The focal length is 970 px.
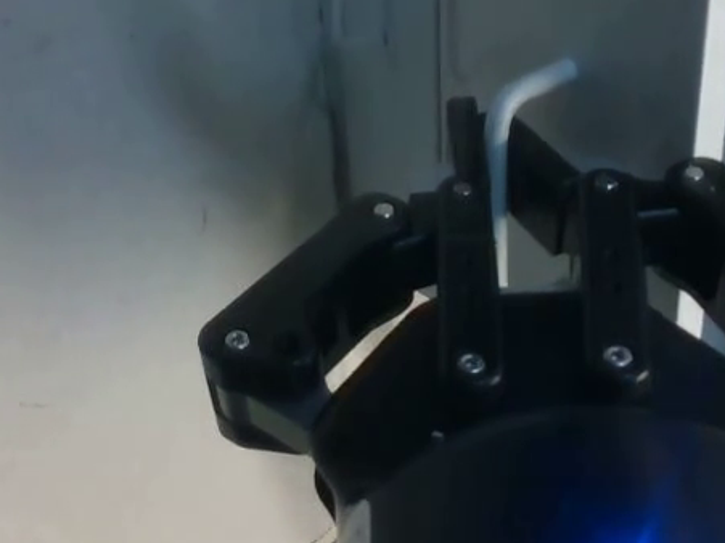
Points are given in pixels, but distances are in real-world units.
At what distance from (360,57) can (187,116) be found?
9.5 centimetres

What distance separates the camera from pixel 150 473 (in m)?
0.575

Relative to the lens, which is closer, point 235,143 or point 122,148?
point 122,148

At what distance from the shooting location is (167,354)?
21.67 inches

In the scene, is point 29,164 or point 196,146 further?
point 196,146

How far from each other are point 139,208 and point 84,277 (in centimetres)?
4.5

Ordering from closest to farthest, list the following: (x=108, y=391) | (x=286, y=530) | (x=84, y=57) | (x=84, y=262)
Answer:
(x=84, y=57)
(x=84, y=262)
(x=108, y=391)
(x=286, y=530)

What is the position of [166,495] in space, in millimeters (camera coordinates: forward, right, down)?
(589, -118, 135)

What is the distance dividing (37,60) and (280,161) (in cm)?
14.6

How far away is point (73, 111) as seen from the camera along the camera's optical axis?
18.35 inches

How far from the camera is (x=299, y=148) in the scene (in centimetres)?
55.0

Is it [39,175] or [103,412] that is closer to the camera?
[39,175]

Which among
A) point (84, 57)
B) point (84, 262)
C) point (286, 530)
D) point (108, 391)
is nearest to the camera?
point (84, 57)

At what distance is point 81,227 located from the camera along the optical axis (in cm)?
49.0

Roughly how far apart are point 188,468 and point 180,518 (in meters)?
0.036

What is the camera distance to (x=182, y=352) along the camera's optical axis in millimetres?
556

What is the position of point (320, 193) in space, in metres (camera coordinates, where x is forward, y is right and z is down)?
(0.570, -0.024, -0.046)

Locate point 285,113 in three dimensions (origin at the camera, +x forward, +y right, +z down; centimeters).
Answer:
(53.6, -4.2, -8.7)

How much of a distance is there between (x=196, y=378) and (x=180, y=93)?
16.9 centimetres

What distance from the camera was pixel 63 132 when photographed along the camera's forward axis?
46.7 centimetres

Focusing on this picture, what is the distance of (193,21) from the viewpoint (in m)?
0.486

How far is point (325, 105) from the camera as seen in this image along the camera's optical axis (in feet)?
1.806

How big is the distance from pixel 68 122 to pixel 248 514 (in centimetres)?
29.3
